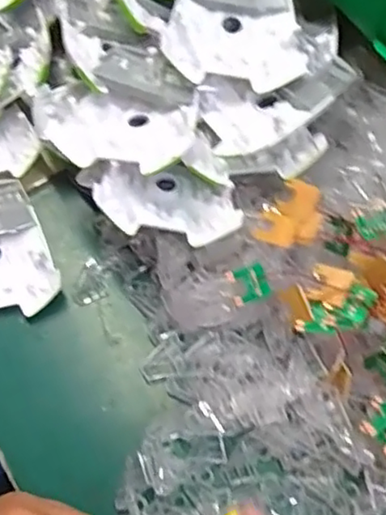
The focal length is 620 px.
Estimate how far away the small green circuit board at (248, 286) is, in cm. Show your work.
Edge pixels: (244, 266), (256, 300)
True size ≈ 2.5 cm
Size in the image = √((256 − 244)² + (300 − 266)²) = 36 px
Depth = focal length × true size / size in the image = 620 × 2.5 / 36 = 43.1 cm
